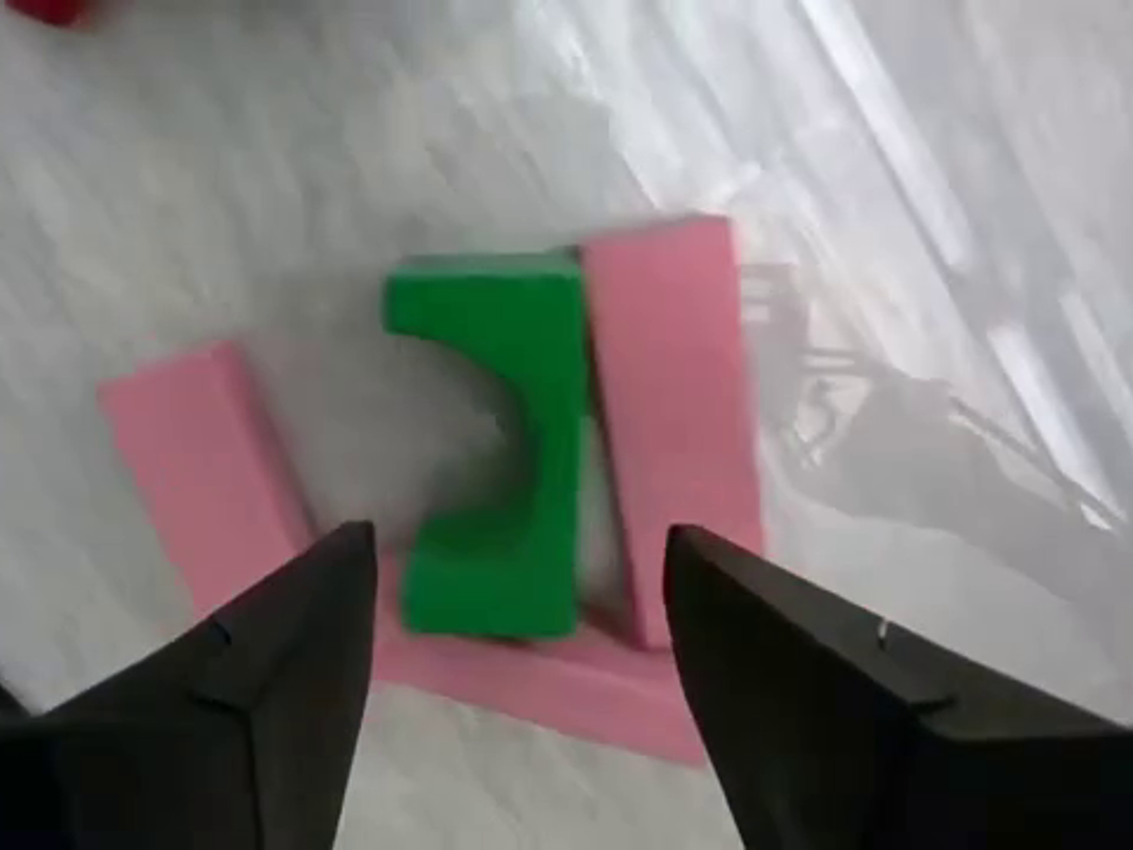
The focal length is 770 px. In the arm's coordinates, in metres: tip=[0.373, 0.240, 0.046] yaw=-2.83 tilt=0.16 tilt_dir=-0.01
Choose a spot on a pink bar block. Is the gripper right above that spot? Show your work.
Pink bar block: pixel (659, 270)
Going straight down, the gripper lands at: (537, 508)
Offset right in the picture ≈ 0.017 m
Offset up in the picture ≈ 0.037 m
Picture right, in the arm's axes = (cos(yaw), sin(yaw)) = (cos(-2.83), sin(-2.83)) = (-0.952, -0.307)
Picture up, in the arm's axes = (-sin(yaw), cos(yaw)) = (0.307, -0.952)
Move = offset right × picture right + offset up × picture up = 0.017 × (-0.952, -0.307) + 0.037 × (0.307, -0.952) = (-0.005, -0.040) m
Goal = tip + move = (0.373, 0.240) + (-0.005, -0.040) = (0.368, 0.200) m
Distance to move = √((-0.005)² + (-0.040)²) = 0.040 m
Lined up (within 0.02 m)? 0.040 ≥ 0.02, so no
